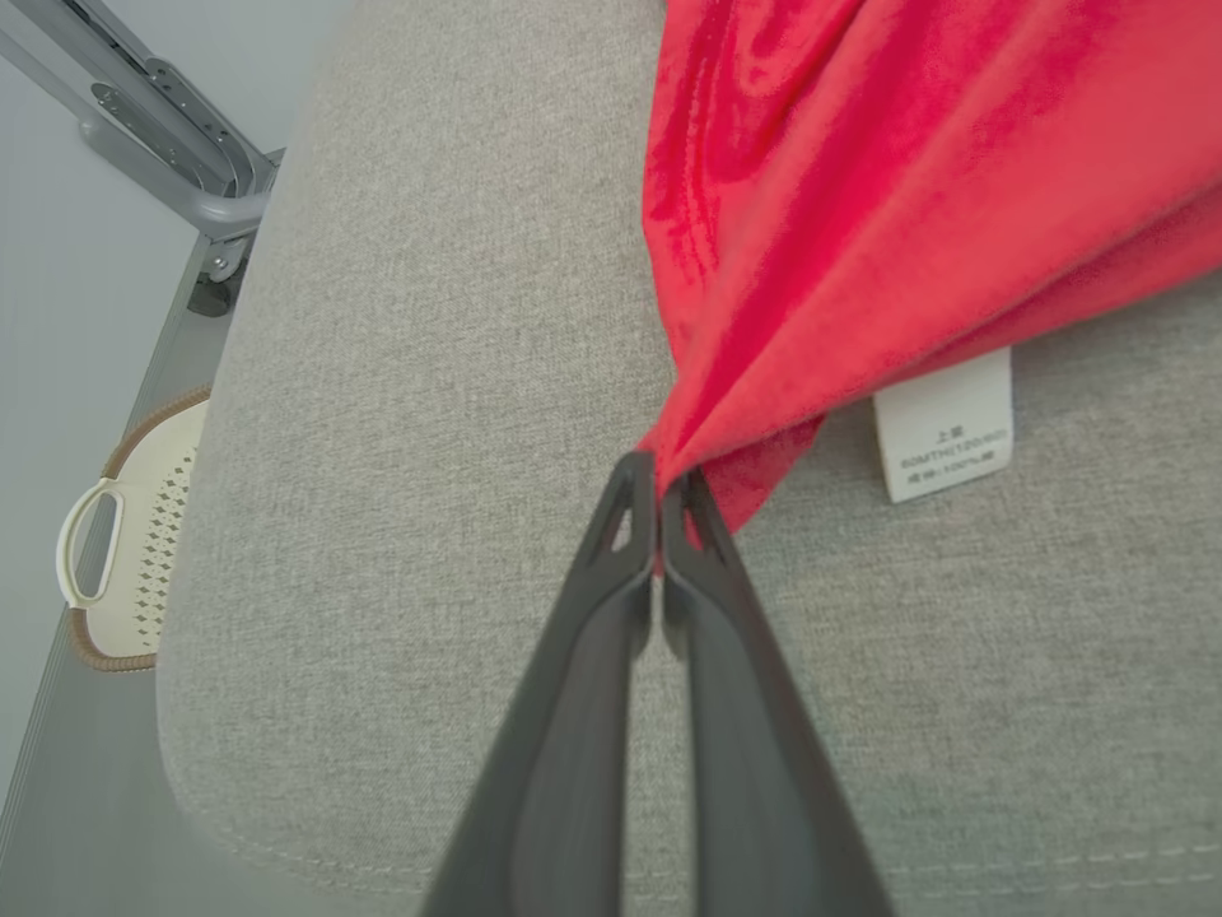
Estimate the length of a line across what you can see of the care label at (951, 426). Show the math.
Actual size ≈ 2.8 cm
Edges: (880, 450), (1012, 406)
Size in pixels = √((1012 - 880)² + (450 - 406)²) = 139 px
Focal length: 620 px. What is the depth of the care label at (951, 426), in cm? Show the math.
Depth = focal length × actual size / size in pixels = 620 × 2.8 / 139 = 12.5 cm
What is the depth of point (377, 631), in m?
0.170
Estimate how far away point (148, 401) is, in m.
0.702
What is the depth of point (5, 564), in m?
0.544
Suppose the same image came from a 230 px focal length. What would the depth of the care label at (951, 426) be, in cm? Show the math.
Depth = focal length × actual size / size in pixels = 230 × 2.8 / 139 = 4.6 cm
